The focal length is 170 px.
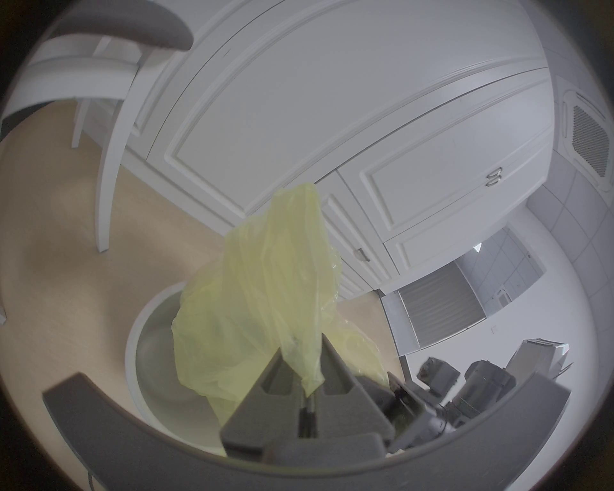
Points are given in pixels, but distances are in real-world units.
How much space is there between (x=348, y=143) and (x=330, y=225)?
27.0cm

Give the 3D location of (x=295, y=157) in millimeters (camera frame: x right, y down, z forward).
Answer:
(-28, -224, 389)

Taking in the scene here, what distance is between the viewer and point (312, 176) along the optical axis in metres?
0.43

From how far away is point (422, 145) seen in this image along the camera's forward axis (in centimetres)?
37.0

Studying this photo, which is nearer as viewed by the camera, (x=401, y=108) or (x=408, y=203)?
(x=401, y=108)

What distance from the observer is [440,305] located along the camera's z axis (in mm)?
4063

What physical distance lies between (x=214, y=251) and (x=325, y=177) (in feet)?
1.38

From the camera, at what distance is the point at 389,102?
0.29 meters

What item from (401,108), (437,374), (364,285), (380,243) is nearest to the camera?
(437,374)

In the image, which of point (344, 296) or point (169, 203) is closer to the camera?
point (169, 203)

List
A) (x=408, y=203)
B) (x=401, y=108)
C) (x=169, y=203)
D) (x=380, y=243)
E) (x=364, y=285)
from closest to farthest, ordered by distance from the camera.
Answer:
(x=401, y=108) → (x=169, y=203) → (x=408, y=203) → (x=380, y=243) → (x=364, y=285)

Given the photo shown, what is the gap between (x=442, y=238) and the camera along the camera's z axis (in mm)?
686

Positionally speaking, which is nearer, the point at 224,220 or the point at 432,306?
the point at 224,220

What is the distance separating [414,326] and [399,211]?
5.18 metres

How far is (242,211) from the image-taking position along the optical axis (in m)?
0.50

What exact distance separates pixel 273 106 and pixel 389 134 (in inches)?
11.56

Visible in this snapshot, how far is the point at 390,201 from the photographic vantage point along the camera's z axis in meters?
0.51

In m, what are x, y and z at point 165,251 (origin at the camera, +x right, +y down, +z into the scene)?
(-0.383, 0.016, 0.365)

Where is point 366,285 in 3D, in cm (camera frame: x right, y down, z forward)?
(35.4, 23.7, 93.1)

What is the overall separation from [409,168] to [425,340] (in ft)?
17.63

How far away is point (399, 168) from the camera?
424mm

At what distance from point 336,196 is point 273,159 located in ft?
0.69

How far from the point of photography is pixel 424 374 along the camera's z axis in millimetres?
119
